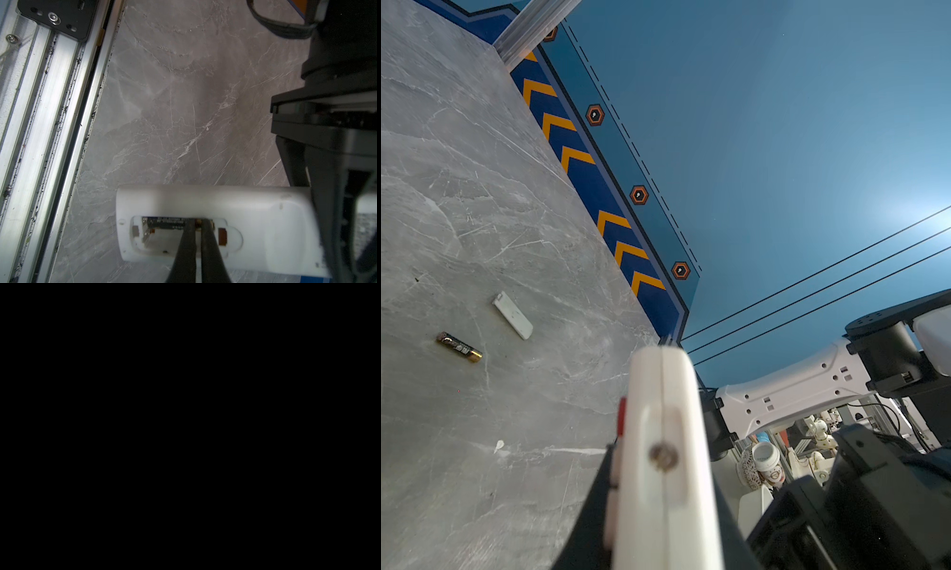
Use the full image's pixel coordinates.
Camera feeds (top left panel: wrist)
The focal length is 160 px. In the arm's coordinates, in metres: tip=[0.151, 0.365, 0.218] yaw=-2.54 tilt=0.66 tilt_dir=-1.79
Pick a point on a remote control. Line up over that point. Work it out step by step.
Remote control: pixel (249, 215)
Spot straight below the gripper: (139, 164)
Gap right in the image ≈ 0.016 m
Gap up in the image ≈ 0.013 m, ignoring height (the point only appears below the landing spot because of the viewpoint)
Image right, in the arm's axes = (cos(yaw), sin(yaw)) = (cos(-2.54), sin(-2.54)) = (-0.824, -0.566)
Image up, in the arm's axes = (-sin(yaw), cos(yaw)) = (0.566, -0.824)
Move = gap right × image right + gap up × image up = 0.016 × (-0.824, -0.566) + 0.013 × (0.566, -0.824) = (-0.006, -0.020) m
Target = tip + move = (0.151, 0.365) + (-0.006, -0.020) = (0.145, 0.345) m
Length of the move = √((-0.006)² + (-0.020)²) = 0.021 m
Lined up to begin with (within 0.02 m)? 0.021 ≥ 0.02, so no
